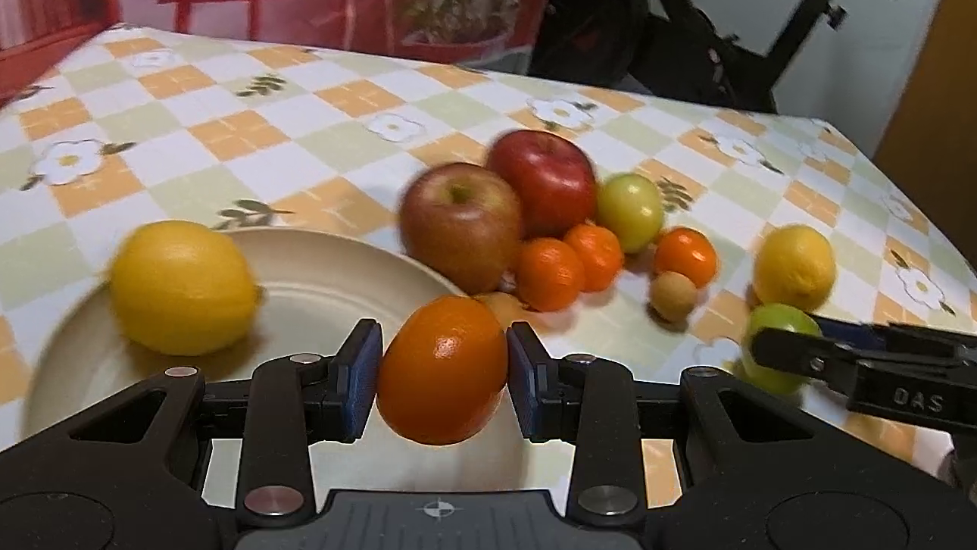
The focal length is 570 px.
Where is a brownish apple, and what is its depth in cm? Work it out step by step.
Position in the image: (461, 216)
Edge pixels: (410, 185), (516, 257)
Size in the image = √((516 − 410)² + (257 − 185)²) = 128 px
Real size ≈ 6.4 cm
Distance = focal length × real size / size in the image = 570 × 6.4 / 128 = 28.5 cm
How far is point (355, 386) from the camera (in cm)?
12.0
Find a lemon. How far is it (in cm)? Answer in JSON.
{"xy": [184, 291], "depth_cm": 21.2}
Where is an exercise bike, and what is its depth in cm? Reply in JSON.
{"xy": [600, 31], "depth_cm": 146.3}
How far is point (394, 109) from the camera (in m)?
0.47
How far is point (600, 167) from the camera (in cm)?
44.0
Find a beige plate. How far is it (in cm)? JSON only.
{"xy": [323, 281], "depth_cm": 28.1}
